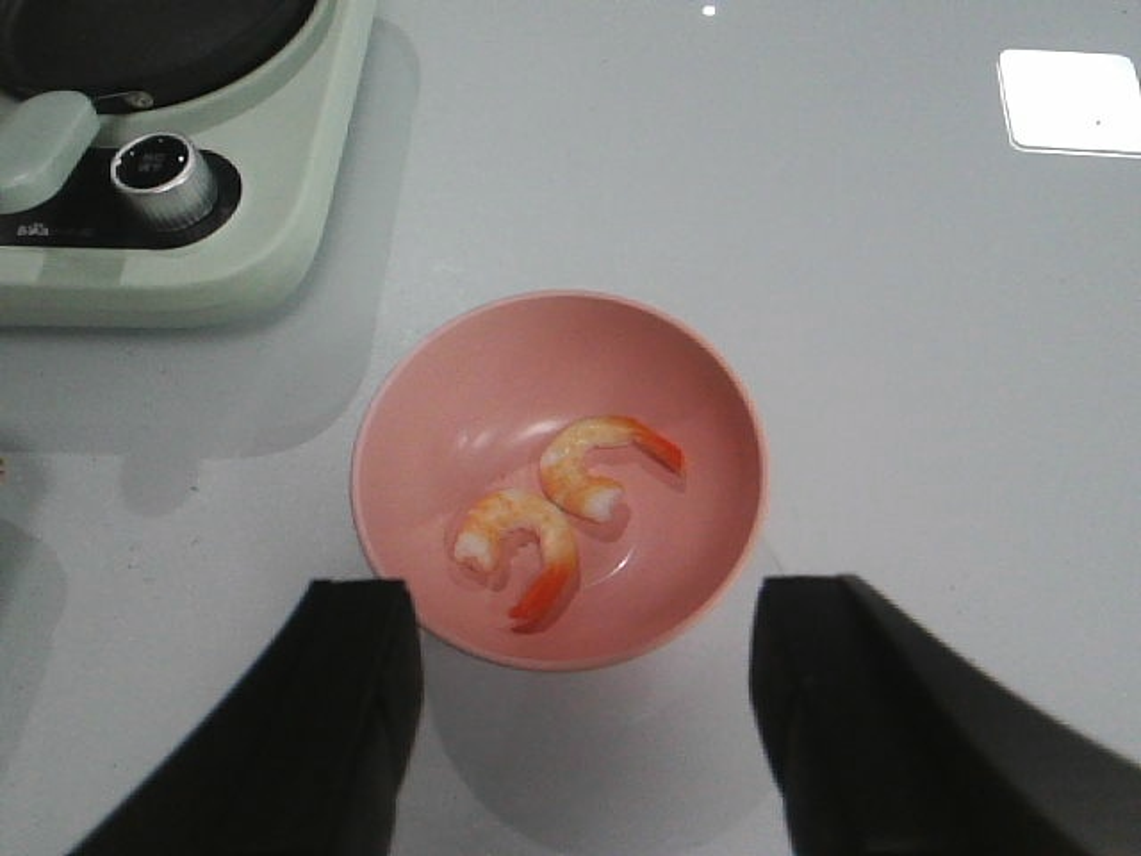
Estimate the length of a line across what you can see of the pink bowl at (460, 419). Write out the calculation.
True size ≈ 13.5 cm
Edge pixels: (423, 343), (698, 618)
Apparent size = √((698 - 423)² + (618 - 343)²) = 389 px
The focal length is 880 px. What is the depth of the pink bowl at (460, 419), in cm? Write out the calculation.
Distance from the camera = focal length × true size / apparent size = 880 × 13.5 / 389 = 30.5 cm
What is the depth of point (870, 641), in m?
0.098
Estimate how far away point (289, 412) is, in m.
0.371
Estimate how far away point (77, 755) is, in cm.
30.5
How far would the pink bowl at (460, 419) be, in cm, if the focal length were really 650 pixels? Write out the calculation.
Distance from the camera = focal length × true size / apparent size = 650 × 13.5 / 389 = 22.6 cm
